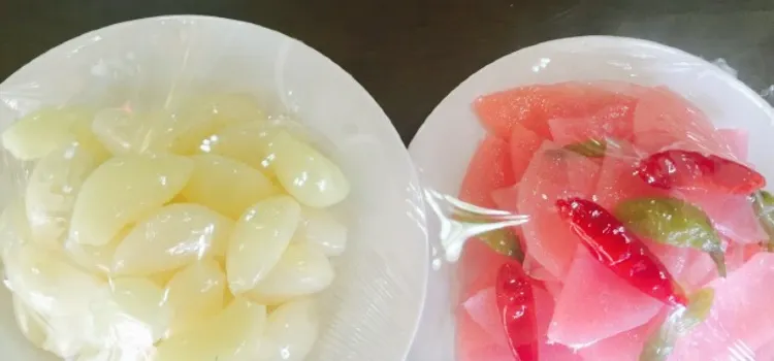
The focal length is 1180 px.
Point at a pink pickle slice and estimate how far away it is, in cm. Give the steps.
Pixel: (543, 105)
Endpoints: (479, 116), (632, 97)
Size in the image = √((632 - 479)² + (116 - 97)²) = 154 px
True size ≈ 4.5 cm
Depth = focal length · true size / size in the image = 1180 · 4.5 / 154 = 34.5 cm
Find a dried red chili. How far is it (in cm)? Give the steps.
Pixel: (699, 172)
Endpoints: (638, 165), (765, 181)
Size in the image = √((765 - 638)² + (181 - 165)²) = 128 px
True size ≈ 3.5 cm
Depth = focal length · true size / size in the image = 1180 · 3.5 / 128 = 32.3 cm
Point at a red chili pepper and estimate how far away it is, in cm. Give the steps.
Pixel: (620, 250)
Endpoints: (559, 199), (684, 304)
Size in the image = √((684 - 559)² + (304 - 199)²) = 163 px
True size ≈ 4.3 cm
Depth = focal length · true size / size in the image = 1180 · 4.3 / 163 = 31.1 cm
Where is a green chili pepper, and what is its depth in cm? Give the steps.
Pixel: (673, 225)
Endpoints: (619, 203), (721, 245)
Size in the image = √((721 - 619)² + (245 - 203)²) = 110 px
True size ≈ 2.9 cm
Depth = focal length · true size / size in the image = 1180 · 2.9 / 110 = 31.1 cm
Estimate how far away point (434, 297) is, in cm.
34.1
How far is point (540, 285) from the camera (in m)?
0.332
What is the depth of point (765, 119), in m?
0.352
